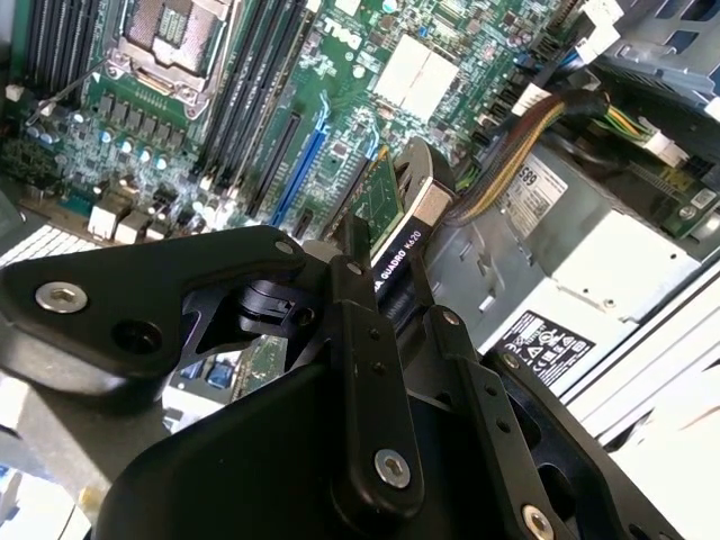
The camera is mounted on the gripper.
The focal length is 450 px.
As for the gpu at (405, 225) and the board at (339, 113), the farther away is the board.
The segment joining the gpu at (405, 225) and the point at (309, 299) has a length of 3.7cm.
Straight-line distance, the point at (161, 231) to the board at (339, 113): 17.1cm.
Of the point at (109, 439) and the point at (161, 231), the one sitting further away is the point at (161, 231).
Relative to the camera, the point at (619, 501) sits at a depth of 8.0cm.
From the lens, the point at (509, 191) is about 29.9cm away.
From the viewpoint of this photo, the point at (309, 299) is 11.0cm away.
